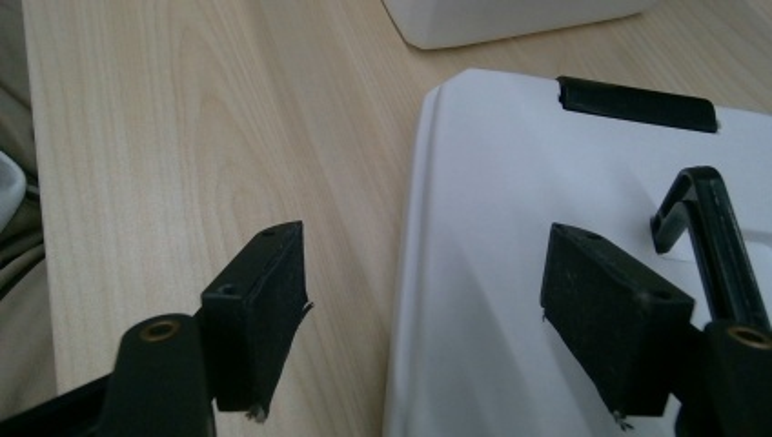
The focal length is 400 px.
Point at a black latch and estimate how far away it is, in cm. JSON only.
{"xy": [634, 102], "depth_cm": 16.4}
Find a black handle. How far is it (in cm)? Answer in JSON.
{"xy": [707, 226], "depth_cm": 10.1}
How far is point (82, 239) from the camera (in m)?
0.148
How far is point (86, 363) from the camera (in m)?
0.132
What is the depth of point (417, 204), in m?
0.147
